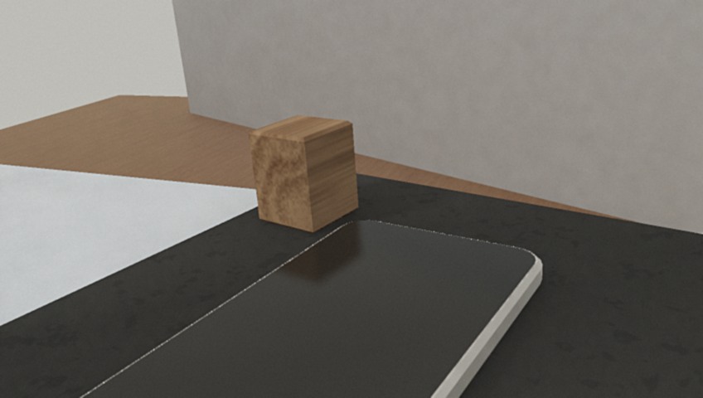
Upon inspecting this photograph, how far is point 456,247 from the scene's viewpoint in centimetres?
21.0

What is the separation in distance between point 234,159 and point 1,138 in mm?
2103

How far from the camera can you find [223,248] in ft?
0.79

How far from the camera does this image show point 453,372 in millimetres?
148

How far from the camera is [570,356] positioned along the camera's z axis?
0.535 ft

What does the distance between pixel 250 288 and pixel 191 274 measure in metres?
0.04

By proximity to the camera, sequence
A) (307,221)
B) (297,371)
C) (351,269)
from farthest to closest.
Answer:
(307,221) → (351,269) → (297,371)

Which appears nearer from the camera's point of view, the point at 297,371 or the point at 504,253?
the point at 297,371

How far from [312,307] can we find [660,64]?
94.70 inches

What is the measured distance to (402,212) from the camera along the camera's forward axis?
10.36 inches

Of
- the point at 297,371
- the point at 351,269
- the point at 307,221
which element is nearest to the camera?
the point at 297,371

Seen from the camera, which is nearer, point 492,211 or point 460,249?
point 460,249

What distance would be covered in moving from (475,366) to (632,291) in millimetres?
67

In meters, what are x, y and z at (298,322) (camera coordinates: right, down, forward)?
(-0.015, 0.034, 0.173)

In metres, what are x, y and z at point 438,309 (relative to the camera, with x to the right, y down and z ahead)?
(0.024, 0.031, 0.174)

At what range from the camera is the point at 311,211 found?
0.800ft

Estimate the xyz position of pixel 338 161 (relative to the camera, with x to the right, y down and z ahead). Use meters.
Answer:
(-0.005, -0.015, 0.252)

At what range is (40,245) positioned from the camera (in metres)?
0.26

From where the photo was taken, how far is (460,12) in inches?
110.75

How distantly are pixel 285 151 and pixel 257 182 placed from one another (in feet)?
0.08

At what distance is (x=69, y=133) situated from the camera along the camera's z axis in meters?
4.62

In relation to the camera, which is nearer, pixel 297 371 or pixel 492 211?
pixel 297 371

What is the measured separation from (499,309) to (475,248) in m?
0.04
